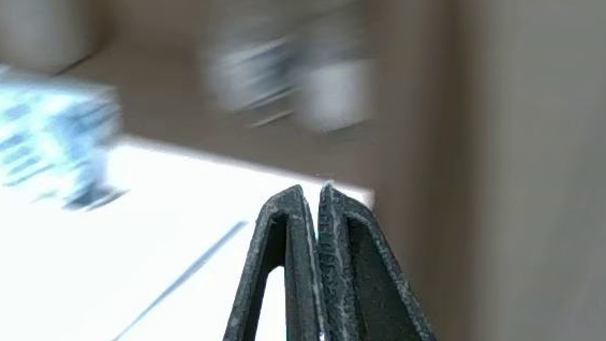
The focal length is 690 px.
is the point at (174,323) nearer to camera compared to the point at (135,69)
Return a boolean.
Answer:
True
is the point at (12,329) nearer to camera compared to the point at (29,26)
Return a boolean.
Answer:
True
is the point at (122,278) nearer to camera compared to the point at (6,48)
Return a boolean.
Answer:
True
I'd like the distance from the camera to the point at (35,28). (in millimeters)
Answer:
632
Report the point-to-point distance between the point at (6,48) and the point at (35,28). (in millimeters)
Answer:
40
